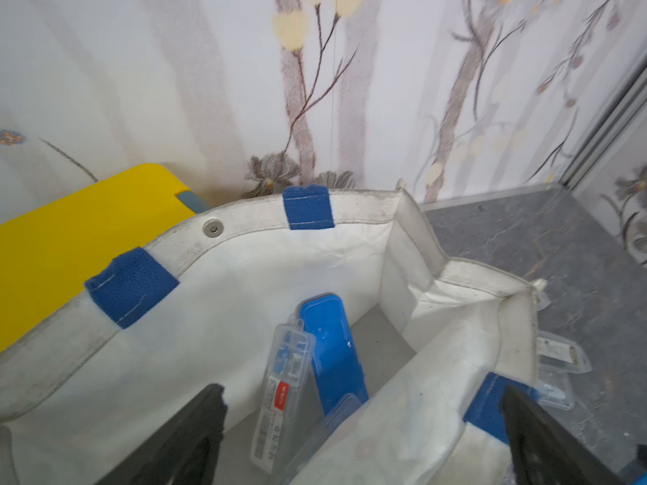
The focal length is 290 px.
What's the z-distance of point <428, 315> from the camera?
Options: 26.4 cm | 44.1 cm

26.4 cm

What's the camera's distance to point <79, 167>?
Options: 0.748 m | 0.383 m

0.383 m

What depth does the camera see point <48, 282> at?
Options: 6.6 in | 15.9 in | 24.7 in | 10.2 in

10.2 in

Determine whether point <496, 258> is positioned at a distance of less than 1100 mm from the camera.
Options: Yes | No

Yes

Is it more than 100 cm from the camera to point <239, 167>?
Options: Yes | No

No

